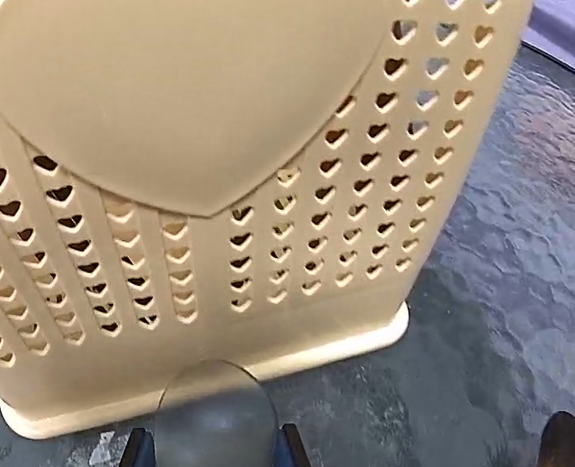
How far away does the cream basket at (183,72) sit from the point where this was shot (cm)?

6.3

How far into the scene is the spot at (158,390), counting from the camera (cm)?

12.6

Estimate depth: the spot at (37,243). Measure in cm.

7.5

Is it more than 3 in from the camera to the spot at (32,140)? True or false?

False.

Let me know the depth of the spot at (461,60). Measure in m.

0.080

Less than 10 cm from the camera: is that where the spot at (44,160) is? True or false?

True.

